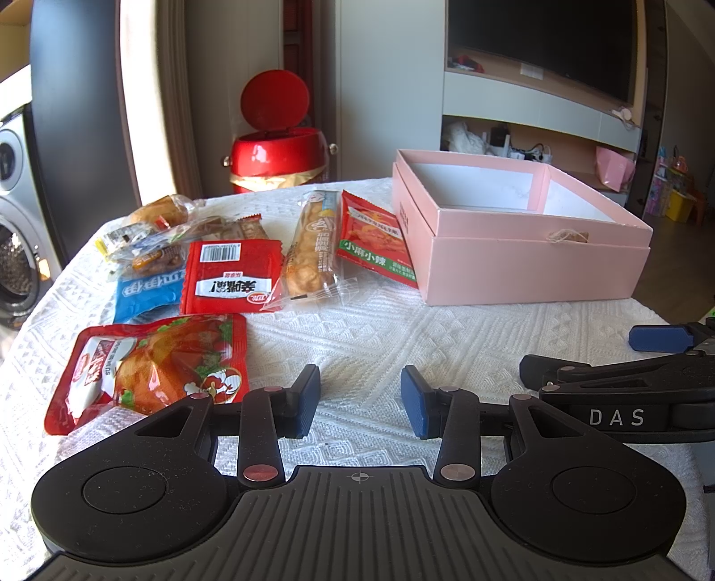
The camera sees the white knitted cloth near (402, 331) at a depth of 0.205 m.
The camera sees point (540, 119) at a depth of 1.374 m.
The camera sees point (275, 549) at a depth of 0.041 m.
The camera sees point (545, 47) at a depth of 1.227 m.
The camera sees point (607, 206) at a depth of 0.244 m.
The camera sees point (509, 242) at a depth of 0.197 m.
